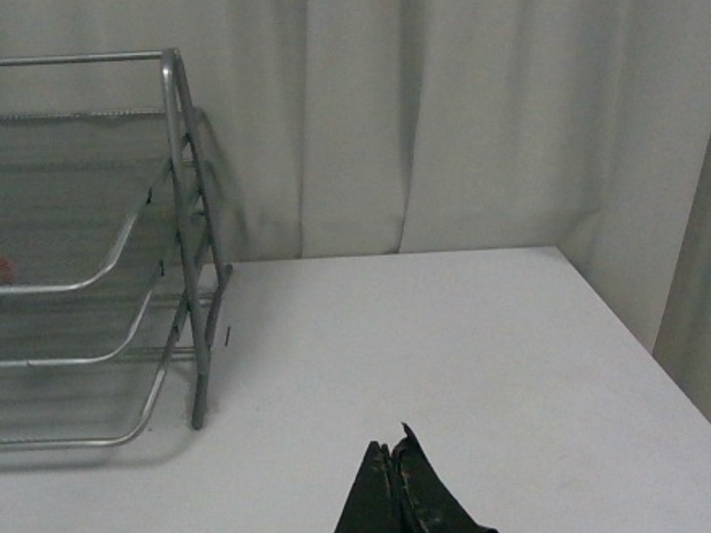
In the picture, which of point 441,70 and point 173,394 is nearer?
point 173,394

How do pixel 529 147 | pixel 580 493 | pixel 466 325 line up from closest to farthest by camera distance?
pixel 580 493 < pixel 466 325 < pixel 529 147

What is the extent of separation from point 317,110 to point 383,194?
0.399 ft

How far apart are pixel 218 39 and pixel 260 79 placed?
5.6cm

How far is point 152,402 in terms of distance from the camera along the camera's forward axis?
433mm

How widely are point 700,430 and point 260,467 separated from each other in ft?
1.102

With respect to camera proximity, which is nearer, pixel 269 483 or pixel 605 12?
pixel 269 483

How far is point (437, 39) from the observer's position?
64.7cm

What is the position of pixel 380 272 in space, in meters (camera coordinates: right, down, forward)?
(0.027, 0.007, 0.734)

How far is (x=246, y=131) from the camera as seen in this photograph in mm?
679

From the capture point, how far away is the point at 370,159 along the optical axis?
27.93 inches

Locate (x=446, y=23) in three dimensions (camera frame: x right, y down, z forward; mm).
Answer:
(87, -234, 643)

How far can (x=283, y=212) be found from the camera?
0.729 meters

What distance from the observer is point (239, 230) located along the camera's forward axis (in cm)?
73.4

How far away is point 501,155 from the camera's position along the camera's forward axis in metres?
0.727

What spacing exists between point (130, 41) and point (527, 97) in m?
0.405

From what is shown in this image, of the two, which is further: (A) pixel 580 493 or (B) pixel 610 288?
(B) pixel 610 288

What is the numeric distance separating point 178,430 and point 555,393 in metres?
0.311

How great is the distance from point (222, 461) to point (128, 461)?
7.1 centimetres

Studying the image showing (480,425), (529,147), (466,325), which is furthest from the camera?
(529,147)

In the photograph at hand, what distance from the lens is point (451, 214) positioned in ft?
2.467

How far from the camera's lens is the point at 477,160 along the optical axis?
2.371 feet

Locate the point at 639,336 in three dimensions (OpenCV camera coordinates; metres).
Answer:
(0.320, 0.080, 0.744)
